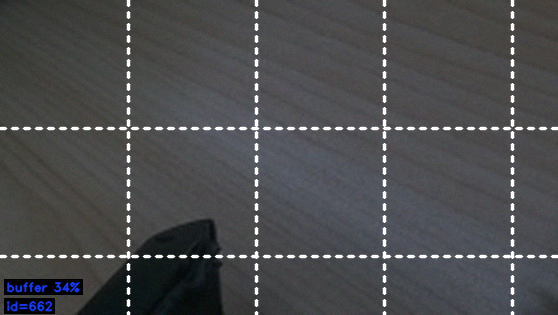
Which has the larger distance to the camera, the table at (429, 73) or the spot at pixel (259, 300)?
The table at (429, 73)

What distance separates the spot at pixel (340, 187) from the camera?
12.1 centimeters

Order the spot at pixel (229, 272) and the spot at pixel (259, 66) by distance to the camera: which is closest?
The spot at pixel (229, 272)

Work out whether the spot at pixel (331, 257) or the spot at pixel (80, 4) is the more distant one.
The spot at pixel (80, 4)

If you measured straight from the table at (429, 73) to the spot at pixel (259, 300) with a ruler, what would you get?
7.0 centimeters

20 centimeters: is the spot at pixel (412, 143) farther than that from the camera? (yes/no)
No

